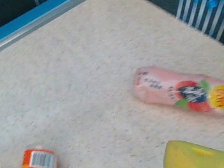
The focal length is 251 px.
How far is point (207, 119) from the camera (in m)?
0.46
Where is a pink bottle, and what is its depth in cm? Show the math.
Position in the image: (188, 93)
Endpoints: (194, 111), (200, 75)
Apparent size = sqrt((200 - 194)**2 + (111 - 75)**2) = 36 px
Actual size ~ 6.6 cm
Depth = focal length * actual size / apparent size = 251 * 6.6 / 36 = 46.0 cm
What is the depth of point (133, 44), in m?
0.60
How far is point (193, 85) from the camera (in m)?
0.44
